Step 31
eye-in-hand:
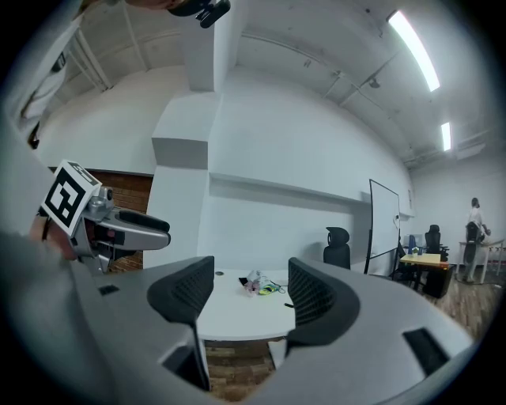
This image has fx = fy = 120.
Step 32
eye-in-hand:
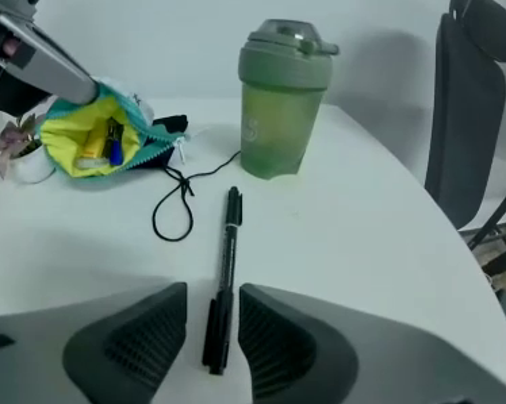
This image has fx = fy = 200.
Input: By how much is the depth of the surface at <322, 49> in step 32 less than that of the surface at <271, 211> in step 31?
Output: 36.1 inches.
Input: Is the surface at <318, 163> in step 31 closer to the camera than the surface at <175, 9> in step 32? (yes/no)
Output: No.
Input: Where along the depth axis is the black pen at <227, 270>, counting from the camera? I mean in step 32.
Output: 5.3 inches.
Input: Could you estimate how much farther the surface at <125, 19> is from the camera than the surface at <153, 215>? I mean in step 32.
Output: 6.4 inches.
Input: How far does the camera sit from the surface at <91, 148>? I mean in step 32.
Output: 6.7 inches.
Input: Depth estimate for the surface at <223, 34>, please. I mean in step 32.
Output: 16.0 inches.
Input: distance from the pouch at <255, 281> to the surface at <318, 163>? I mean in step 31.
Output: 44.8 inches.
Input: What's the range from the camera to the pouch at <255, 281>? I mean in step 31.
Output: 22.3 inches.
